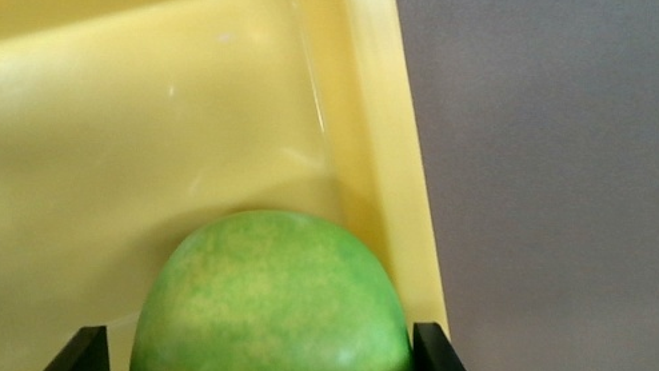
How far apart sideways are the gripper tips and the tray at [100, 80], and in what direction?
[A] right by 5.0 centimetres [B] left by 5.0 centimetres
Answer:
B
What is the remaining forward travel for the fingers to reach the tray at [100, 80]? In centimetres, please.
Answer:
0.8 centimetres
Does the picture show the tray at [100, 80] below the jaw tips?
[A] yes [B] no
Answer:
B
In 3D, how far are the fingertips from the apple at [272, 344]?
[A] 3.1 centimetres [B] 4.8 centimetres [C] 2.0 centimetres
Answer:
B
